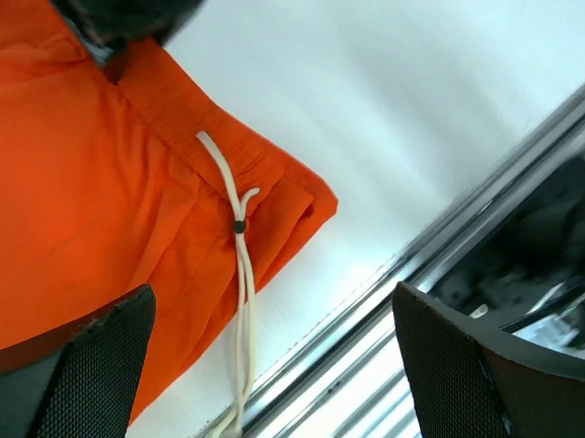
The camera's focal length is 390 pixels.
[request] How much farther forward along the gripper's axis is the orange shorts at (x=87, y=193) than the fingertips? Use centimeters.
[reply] 13.4 cm
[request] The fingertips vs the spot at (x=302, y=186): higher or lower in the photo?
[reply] lower
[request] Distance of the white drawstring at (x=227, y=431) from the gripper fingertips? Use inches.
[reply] 8.1 in
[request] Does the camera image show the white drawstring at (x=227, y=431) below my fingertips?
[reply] yes
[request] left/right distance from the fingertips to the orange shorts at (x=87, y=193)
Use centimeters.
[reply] 13.2 cm to the left
